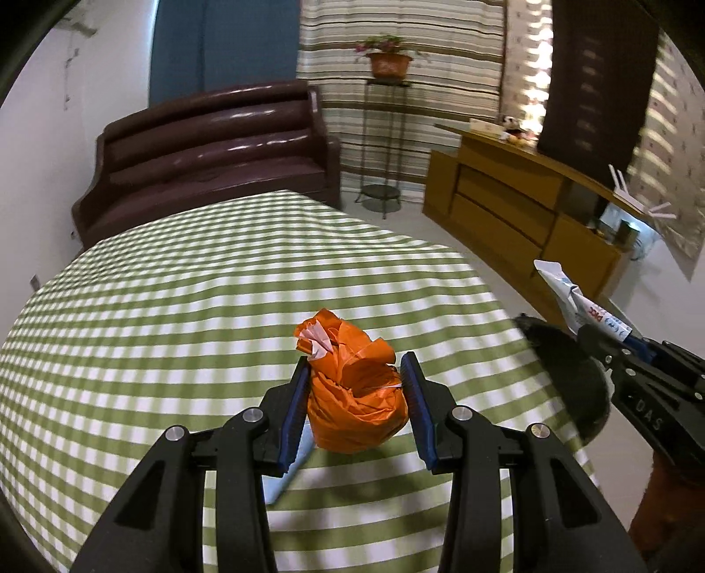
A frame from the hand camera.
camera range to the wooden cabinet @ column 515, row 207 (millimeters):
1086
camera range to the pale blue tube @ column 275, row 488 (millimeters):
126
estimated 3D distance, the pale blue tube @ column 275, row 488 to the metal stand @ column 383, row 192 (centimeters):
185
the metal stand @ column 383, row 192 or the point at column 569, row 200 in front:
point at column 569, row 200
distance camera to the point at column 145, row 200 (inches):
49
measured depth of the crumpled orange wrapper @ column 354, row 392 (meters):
0.10
